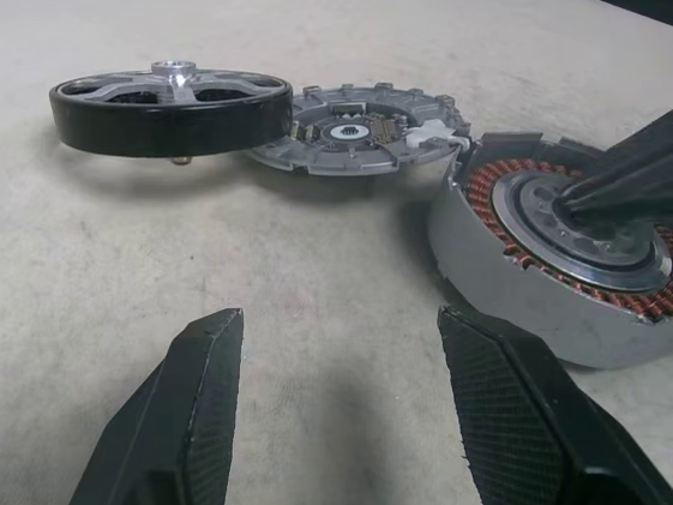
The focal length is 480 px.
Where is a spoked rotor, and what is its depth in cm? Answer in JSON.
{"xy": [172, 110], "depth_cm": 13.9}
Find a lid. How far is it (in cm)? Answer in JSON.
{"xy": [366, 122], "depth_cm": 19.4}
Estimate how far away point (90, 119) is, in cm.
14.4
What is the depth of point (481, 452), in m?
0.084
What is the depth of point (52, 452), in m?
0.103
